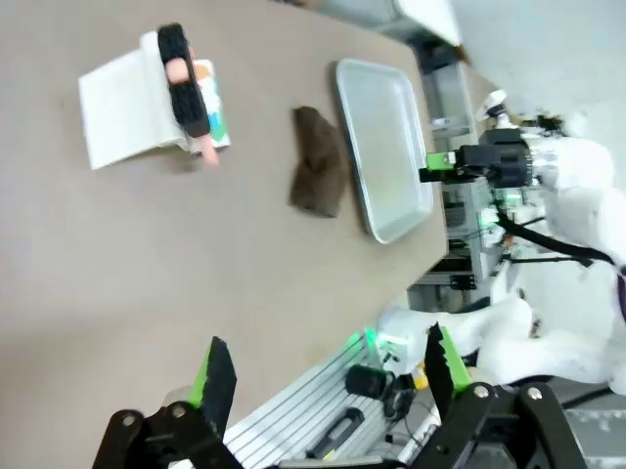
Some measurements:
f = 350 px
Q1. Give the depth of the spot at (314, 73) relative to the camera. [inches] Round it. Don't use digits.
A1. Twenty-two inches

Q2. Give the depth of the spot at (103, 427) relative to the camera. [inches] Round it. Don't use digits.
A2. Twelve inches

Q3. Give the depth of the spot at (352, 127) relative to the camera. [inches] Round it. Don't use digits.
A3. Twenty-three inches

Q4. Give the depth of the spot at (120, 191) relative to the camera. [inches] Round it. Don't use digits.
A4. Thirteen inches

Q5. Give the depth of the spot at (347, 396) relative to the camera. [inches] Round it. Don't use digits.
A5. Thirty-three inches

